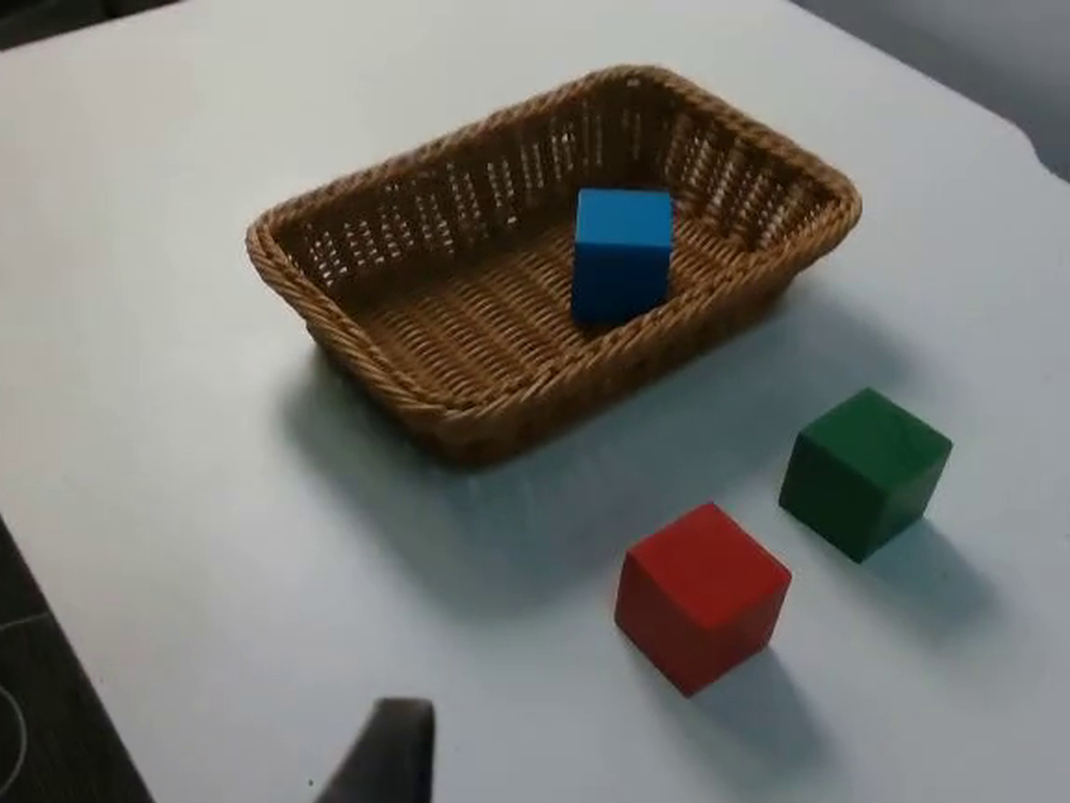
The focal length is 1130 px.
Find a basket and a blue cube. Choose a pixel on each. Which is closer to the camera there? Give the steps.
Basket: at (438, 420), depth ≈ 50.4 cm
Blue cube: at (622, 249), depth ≈ 59.1 cm
Compare the depths: 50.4 < 59.1
Answer: basket
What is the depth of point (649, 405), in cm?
60.1
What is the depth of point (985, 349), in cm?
63.5
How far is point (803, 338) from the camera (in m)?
0.64
